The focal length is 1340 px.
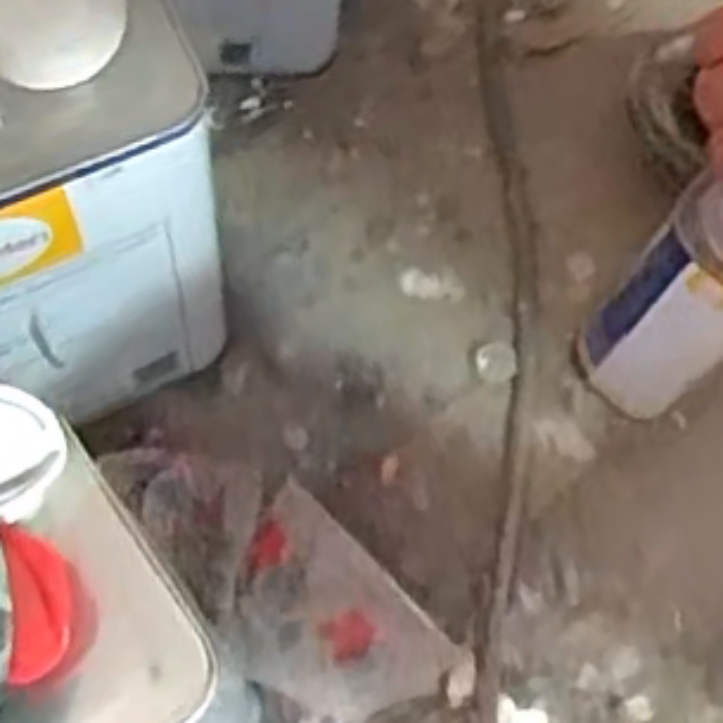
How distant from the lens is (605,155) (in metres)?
0.732

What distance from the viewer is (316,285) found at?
2.248 feet

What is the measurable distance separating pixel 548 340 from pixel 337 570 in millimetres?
162

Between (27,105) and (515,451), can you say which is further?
(515,451)

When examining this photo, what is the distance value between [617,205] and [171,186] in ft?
1.102

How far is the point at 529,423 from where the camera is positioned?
66.9 centimetres

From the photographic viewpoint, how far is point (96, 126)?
417 mm

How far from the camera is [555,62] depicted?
742 mm

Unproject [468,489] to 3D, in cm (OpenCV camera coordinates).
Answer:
(5.0, 6.0, 65.6)

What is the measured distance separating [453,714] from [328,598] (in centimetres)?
7.5

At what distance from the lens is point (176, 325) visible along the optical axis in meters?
0.595

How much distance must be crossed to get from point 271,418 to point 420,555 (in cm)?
9.7

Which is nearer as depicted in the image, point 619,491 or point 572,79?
point 619,491

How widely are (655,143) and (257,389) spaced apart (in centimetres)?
22.9

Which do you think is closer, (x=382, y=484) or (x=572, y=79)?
(x=382, y=484)

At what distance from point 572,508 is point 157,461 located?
0.199 meters

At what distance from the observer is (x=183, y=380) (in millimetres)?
658

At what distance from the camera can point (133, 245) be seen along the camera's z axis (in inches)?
19.17

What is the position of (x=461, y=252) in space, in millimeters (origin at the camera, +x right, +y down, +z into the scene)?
(51, -57, 701)

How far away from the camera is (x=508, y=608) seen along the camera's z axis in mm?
639

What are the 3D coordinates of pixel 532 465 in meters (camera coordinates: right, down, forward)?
(0.082, 0.049, 0.662)

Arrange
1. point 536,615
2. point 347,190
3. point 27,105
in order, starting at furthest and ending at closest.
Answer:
point 347,190 → point 536,615 → point 27,105

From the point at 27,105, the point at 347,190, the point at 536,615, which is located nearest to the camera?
the point at 27,105
